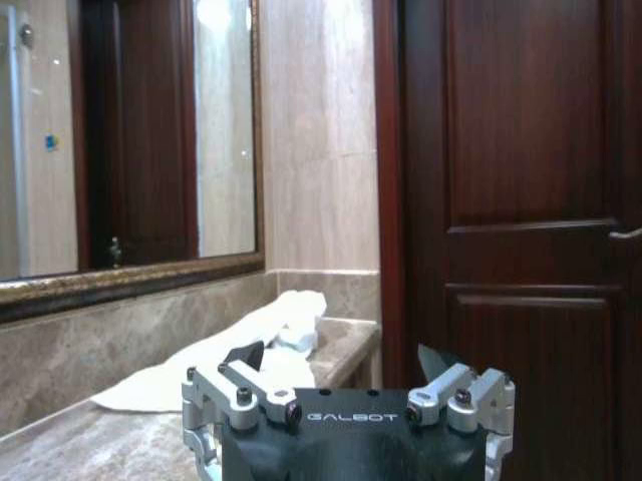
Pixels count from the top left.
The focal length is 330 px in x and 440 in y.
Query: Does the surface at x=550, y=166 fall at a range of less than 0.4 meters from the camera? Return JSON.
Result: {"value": false}
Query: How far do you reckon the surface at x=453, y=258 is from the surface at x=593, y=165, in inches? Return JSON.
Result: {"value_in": 16.3}
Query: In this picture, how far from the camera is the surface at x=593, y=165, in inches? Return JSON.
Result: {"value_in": 35.8}
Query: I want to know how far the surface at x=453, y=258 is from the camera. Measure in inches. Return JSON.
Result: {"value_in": 41.8}
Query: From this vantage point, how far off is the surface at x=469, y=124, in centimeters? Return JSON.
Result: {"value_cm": 103.4}
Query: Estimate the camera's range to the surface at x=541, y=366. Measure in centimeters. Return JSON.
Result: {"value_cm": 97.5}
